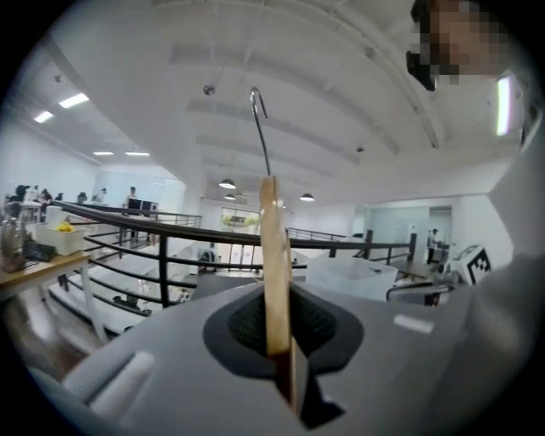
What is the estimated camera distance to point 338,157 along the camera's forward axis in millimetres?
3955

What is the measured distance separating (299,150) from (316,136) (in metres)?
0.787

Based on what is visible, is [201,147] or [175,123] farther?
[201,147]

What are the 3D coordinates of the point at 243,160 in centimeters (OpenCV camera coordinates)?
(-127.1, -219.7, 472.2)

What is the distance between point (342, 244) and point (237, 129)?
3836 mm

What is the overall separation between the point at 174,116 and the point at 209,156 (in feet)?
8.118

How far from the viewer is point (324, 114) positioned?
2.414 m

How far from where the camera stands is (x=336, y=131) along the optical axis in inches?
112.74

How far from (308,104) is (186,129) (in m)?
3.278

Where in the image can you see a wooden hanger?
(273, 264)

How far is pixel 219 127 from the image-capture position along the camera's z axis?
3039 millimetres

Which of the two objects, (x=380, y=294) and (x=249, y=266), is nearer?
(x=380, y=294)

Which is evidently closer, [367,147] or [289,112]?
[289,112]

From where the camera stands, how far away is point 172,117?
1946 mm

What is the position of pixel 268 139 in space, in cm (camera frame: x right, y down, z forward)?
(-23.4, -234.5, 354.6)

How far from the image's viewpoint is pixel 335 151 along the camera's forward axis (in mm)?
3621

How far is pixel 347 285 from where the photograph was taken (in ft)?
1.144

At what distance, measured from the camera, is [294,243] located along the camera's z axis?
0.973 meters
